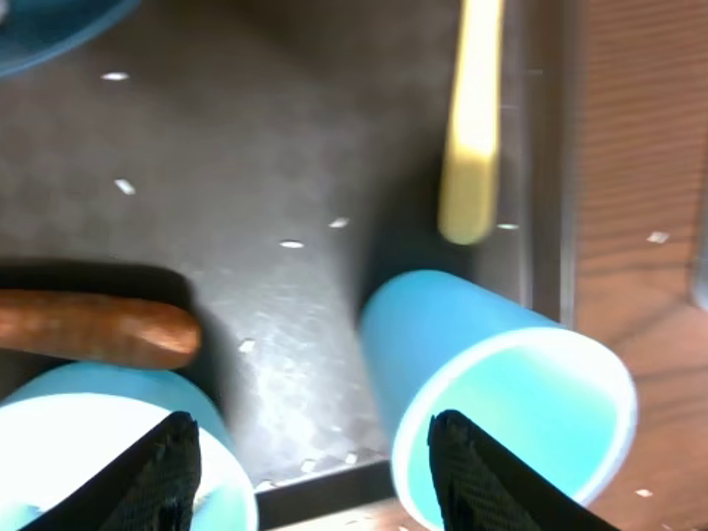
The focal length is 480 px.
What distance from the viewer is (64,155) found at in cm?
16.6

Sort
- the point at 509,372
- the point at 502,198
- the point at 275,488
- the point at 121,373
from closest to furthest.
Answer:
the point at 121,373
the point at 509,372
the point at 502,198
the point at 275,488

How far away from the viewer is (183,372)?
8.04 inches

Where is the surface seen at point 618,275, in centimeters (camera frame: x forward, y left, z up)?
(25.0, -13.1, -0.5)

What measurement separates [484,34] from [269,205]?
10.6 centimetres

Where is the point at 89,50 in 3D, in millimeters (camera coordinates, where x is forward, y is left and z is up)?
(158, 92, 75)

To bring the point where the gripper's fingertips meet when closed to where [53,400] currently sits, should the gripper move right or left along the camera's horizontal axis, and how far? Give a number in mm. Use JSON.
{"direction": "left", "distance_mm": 89}

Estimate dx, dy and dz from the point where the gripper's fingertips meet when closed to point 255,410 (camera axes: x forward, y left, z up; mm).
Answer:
(126, 36, -34)

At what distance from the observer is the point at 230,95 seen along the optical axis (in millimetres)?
174

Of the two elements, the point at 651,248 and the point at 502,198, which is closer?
the point at 502,198

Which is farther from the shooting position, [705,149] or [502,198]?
[705,149]

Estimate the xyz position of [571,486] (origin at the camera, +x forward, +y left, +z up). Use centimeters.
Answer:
(16.2, -7.0, -7.2)

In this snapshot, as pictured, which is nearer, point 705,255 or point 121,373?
point 121,373

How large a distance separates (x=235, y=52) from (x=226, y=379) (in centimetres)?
13.6

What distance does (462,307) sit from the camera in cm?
16.6

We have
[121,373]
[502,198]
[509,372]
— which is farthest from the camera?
[502,198]

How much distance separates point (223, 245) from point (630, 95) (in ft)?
0.61

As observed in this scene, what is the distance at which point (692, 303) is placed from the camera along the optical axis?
0.27 metres

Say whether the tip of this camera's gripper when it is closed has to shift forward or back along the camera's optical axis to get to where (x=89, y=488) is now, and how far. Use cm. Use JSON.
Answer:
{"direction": "back", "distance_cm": 3.4}

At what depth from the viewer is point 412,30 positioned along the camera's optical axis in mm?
183

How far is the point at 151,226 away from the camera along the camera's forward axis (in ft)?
0.59

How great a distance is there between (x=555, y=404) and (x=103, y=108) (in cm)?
19.3

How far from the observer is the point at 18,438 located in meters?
0.19

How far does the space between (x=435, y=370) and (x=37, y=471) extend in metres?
0.18

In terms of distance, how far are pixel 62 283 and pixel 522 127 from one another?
0.20m

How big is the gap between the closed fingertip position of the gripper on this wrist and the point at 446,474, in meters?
0.03

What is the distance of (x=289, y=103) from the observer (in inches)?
7.11
